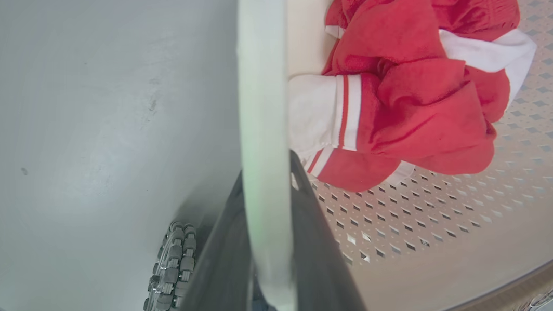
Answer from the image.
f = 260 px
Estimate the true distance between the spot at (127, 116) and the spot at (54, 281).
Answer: About 38.1 cm
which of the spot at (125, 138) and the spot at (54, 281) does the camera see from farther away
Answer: The spot at (54, 281)
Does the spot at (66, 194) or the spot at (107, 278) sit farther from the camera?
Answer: The spot at (107, 278)
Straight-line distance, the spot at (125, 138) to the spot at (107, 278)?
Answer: About 30.8 cm
